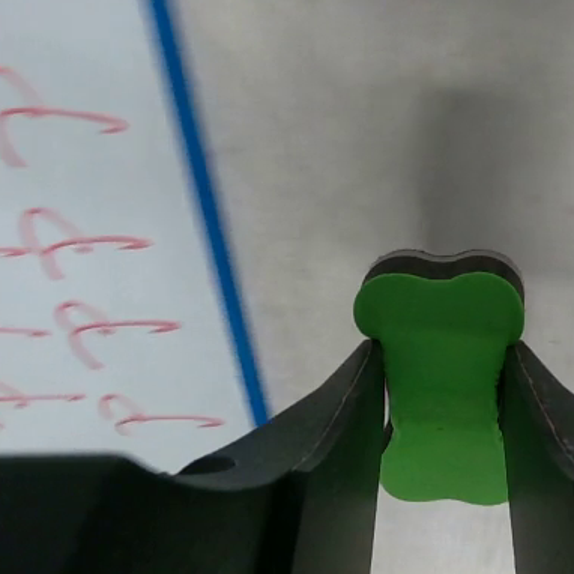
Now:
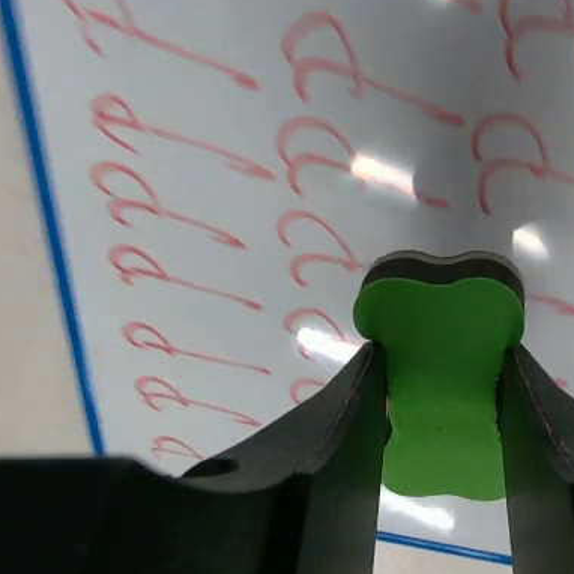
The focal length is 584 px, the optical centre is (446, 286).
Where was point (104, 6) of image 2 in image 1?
out of view
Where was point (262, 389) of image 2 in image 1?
hidden
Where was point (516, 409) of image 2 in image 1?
on the gripper
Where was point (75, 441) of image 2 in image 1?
out of view
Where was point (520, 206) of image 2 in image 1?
[307, 270]
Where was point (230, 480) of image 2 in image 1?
on the gripper
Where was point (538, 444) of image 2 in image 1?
on the gripper
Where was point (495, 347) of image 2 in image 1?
on the gripper
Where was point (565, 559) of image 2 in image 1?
on the gripper
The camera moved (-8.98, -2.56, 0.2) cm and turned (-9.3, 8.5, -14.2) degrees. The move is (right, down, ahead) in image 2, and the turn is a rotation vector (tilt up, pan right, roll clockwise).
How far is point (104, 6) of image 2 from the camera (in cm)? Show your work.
Match in image 1: out of view, so can't triangulate
Depth by eye ≈ 16.2 cm
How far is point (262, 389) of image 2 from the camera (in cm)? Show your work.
Match in image 1: hidden, so can't triangulate
Depth by eye ≈ 22.6 cm
